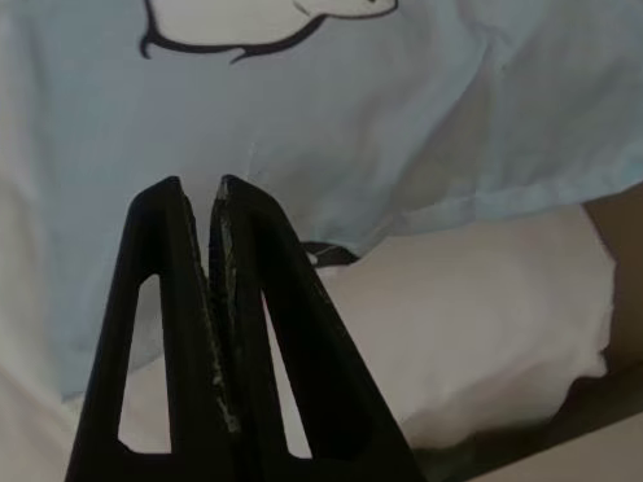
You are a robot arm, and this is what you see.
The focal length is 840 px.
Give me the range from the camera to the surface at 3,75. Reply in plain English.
The scene depth at the surface at 3,75 is 45.9 cm.
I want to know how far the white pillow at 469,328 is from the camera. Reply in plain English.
The white pillow at 469,328 lies at roughly 50.1 cm from the camera.
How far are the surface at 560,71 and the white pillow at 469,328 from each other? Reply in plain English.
distance from the surface at 560,71 to the white pillow at 469,328 is roughly 15.2 cm
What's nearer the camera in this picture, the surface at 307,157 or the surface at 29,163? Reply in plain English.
Looking at the surface at 307,157 and the surface at 29,163, the camera sits closer to the surface at 307,157.
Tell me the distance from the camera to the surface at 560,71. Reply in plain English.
In this image, the depth of the surface at 560,71 is roughly 42.6 cm.
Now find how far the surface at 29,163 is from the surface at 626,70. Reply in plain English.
Measured in 3D, the distance from the surface at 626,70 to the surface at 29,163 is 30.3 cm.
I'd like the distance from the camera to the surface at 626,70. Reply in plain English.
From the viewpoint of this photo, the surface at 626,70 is 43.5 cm away.
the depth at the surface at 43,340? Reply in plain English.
The surface at 43,340 has a depth from the camera of 40.9 cm.
